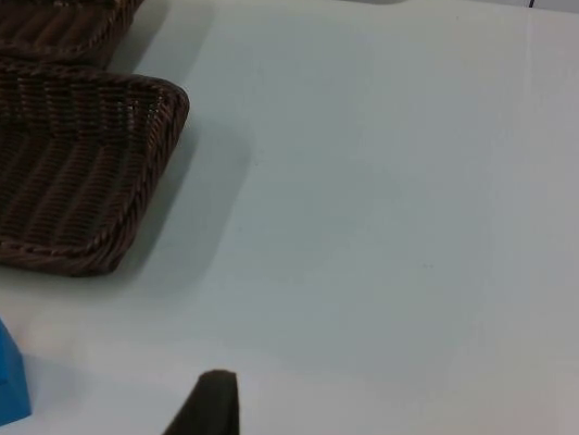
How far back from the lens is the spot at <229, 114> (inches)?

23.6

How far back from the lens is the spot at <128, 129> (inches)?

21.5

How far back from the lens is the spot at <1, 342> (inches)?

15.2

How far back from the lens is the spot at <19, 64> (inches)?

21.4

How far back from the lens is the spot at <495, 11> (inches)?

28.0

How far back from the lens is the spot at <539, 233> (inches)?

20.1

